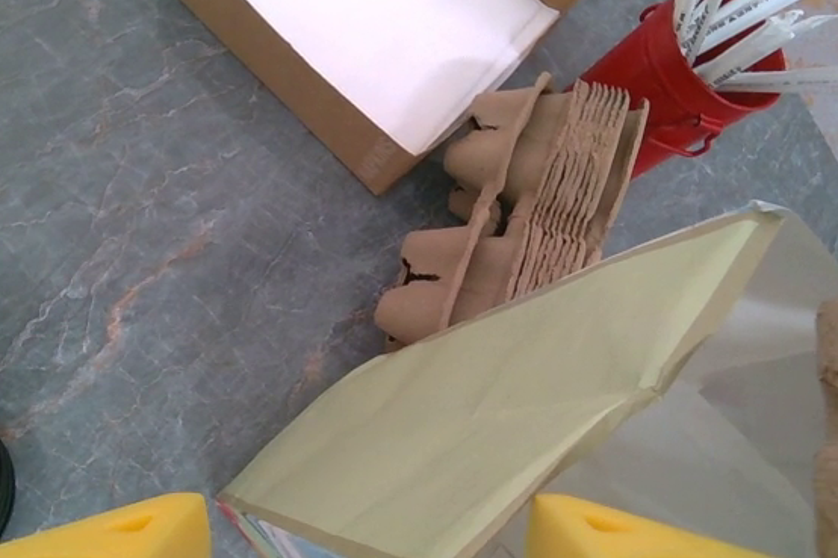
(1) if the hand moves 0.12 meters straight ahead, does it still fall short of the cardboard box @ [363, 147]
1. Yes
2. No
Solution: 1
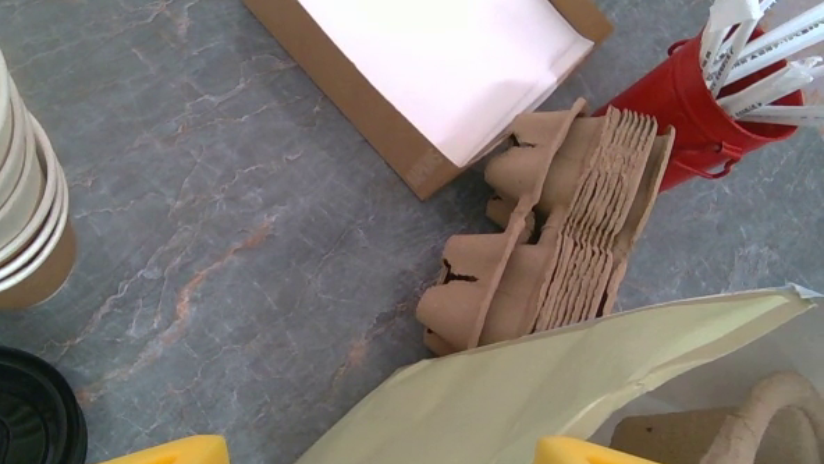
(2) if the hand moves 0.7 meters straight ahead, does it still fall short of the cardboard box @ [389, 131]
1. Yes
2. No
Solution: 2
